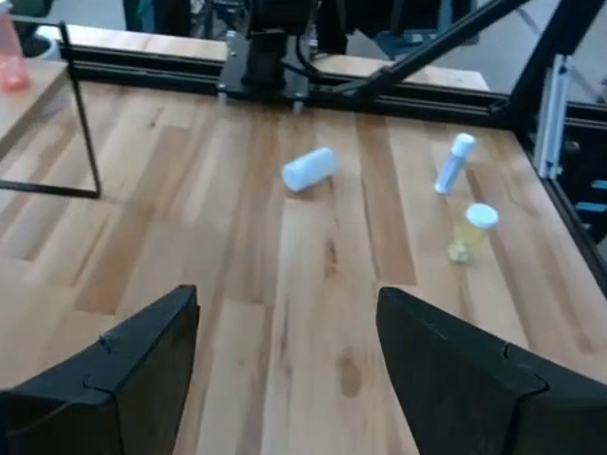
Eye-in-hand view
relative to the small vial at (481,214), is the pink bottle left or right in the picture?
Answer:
Left
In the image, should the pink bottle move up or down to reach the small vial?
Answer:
Down
